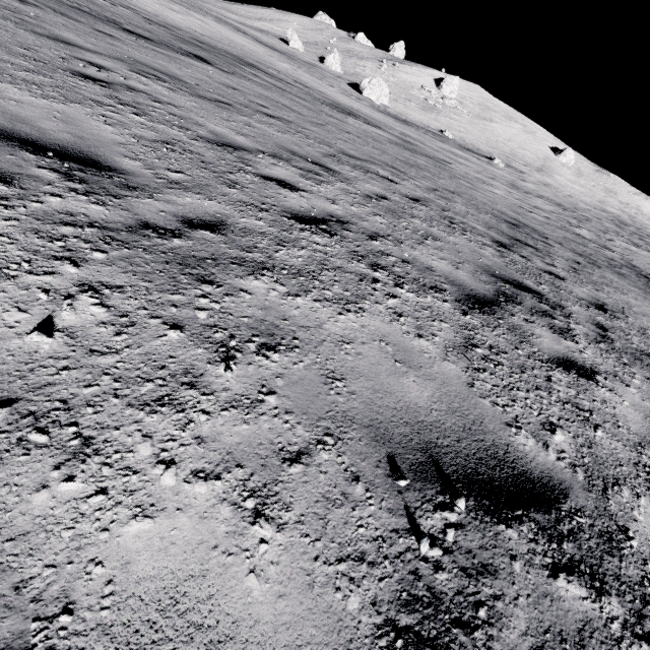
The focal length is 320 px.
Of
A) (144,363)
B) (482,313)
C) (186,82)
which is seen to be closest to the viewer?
(144,363)

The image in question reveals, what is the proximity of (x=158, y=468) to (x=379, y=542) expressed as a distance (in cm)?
92

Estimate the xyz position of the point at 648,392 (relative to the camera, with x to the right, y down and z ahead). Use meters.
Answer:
(3.68, 0.77, 3.70)

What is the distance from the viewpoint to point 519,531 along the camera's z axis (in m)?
1.61

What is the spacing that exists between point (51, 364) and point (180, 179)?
2517 millimetres

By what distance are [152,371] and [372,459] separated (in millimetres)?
1137

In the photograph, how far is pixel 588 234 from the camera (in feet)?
61.2

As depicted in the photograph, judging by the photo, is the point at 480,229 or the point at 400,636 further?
the point at 480,229

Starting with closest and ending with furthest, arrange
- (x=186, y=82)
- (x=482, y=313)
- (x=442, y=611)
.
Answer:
(x=442, y=611) → (x=482, y=313) → (x=186, y=82)

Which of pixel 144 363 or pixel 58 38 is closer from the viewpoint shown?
pixel 144 363

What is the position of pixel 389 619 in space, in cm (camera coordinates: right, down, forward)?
(23, 104, 115)

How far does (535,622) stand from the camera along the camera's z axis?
4.29ft

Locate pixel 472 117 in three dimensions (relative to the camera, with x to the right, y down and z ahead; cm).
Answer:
(2440, -3429, 5366)

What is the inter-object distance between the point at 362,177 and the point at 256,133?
218 centimetres

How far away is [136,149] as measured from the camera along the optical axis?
3.45 m

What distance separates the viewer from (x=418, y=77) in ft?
188

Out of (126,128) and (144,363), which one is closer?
(144,363)

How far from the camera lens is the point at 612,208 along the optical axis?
48469 millimetres

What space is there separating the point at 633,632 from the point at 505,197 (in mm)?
18549

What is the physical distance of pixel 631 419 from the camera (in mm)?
3010

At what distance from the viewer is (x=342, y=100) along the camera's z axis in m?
21.8

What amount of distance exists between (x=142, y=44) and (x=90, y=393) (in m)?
11.7

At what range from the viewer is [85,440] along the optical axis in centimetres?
122
